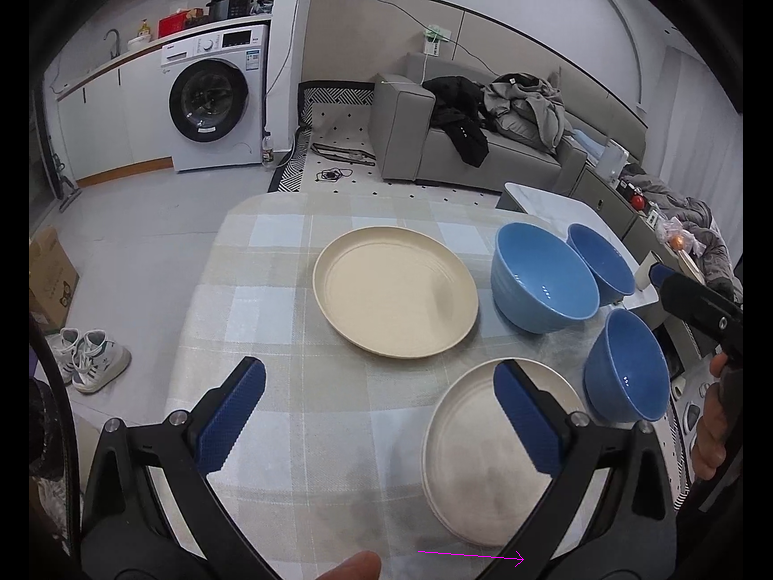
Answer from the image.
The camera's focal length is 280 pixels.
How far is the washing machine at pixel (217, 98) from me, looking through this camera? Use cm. Around 117.3 centimeters
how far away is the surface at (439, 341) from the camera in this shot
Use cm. Around 34.8 centimeters
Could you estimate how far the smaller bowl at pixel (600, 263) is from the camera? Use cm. Around 49.0 centimeters
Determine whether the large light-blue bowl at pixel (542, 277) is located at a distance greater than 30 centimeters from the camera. Yes
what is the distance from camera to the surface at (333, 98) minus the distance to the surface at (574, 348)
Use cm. Around 139.6 centimeters
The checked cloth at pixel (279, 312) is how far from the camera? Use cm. Around 34.4 centimeters
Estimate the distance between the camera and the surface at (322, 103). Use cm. Around 180.2 centimeters
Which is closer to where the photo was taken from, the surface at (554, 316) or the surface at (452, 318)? The surface at (554, 316)
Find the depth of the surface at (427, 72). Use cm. Around 162.8 centimeters
